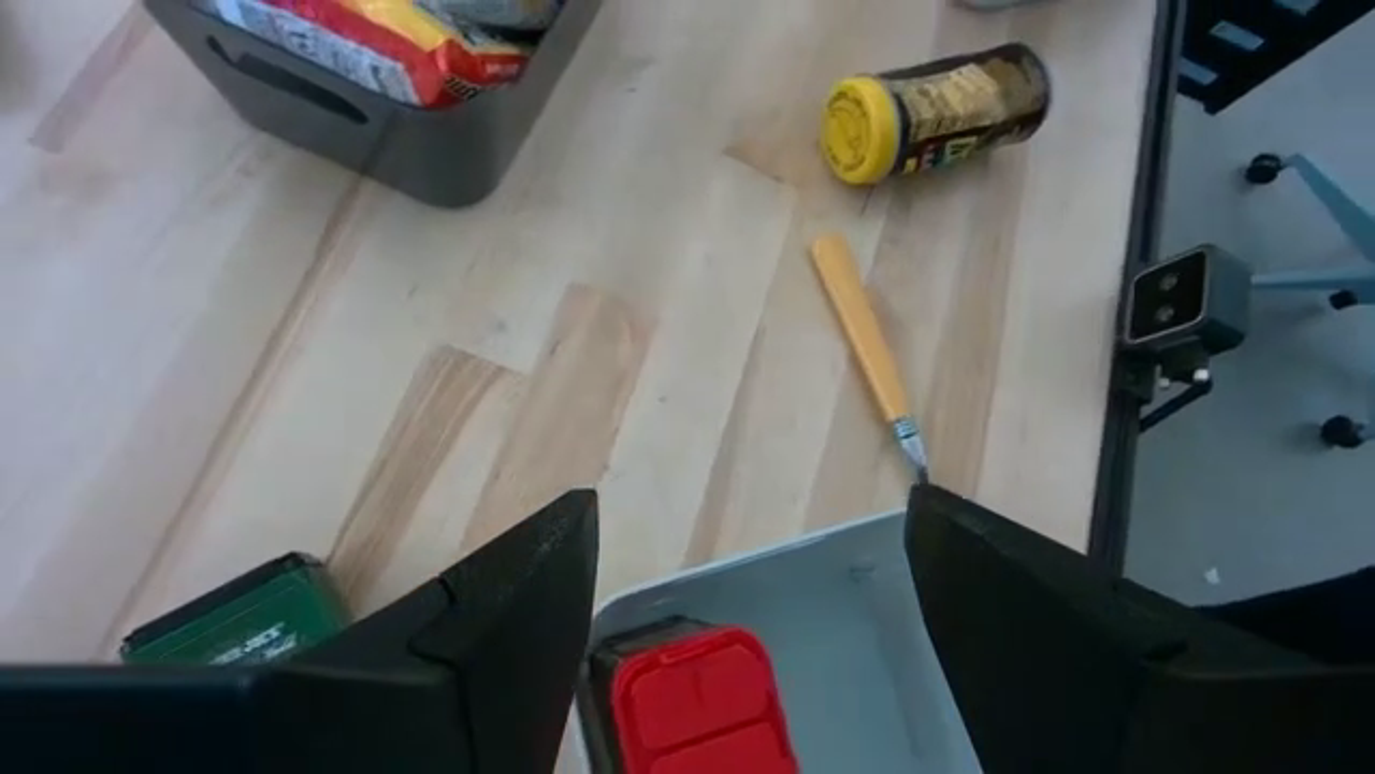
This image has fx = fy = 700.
**Does a 9.6 cm opening suffice to grasp the jar at (933, 112) across its width?**
Yes.

**how long is the jar at (933, 112) actually, not in the image**
Best guess, 12 cm.

**Estimate the distance between the camera and the jar at (933, 112).**
Somewhere near 32 cm.

**Distance of the red block at (688, 699) from the lens?**
20 cm or so.

**what is distance between the red block at (688, 699) and the jar at (933, 112)**
~28 cm

